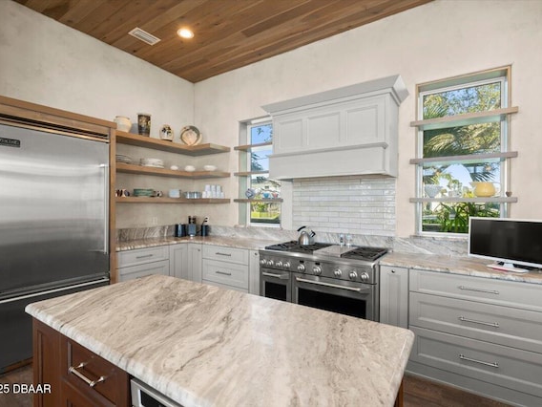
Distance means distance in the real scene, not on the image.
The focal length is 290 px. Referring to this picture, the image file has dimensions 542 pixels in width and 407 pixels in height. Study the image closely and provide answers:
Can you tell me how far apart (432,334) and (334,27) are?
3153mm

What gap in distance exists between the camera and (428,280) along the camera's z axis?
7.35 feet

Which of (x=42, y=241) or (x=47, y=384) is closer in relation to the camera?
(x=47, y=384)

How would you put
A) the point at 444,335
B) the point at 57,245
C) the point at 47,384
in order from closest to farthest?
1. the point at 47,384
2. the point at 444,335
3. the point at 57,245

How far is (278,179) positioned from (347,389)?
2.72m

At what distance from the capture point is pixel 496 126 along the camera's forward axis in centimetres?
260

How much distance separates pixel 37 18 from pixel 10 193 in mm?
1982

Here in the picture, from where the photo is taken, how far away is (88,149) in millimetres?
2856

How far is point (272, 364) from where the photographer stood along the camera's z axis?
838 mm

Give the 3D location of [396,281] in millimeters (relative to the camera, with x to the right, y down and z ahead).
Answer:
(1024, 635, 2376)

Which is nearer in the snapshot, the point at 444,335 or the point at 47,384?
the point at 47,384

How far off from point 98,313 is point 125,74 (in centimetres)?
357

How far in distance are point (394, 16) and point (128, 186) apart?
365cm

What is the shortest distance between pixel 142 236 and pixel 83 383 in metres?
3.04

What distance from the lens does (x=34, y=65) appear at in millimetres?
3081

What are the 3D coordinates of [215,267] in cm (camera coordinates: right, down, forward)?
(-68, 78, 362)

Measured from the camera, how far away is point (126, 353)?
2.99 feet

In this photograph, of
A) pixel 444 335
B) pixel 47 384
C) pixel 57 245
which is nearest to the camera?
pixel 47 384

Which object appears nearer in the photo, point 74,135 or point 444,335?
point 444,335

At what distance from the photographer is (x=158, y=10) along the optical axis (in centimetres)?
296

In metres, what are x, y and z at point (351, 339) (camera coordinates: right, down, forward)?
(0.28, 0.47, 1.00)

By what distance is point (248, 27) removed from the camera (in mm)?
3217

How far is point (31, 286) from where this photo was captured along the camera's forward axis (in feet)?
8.17
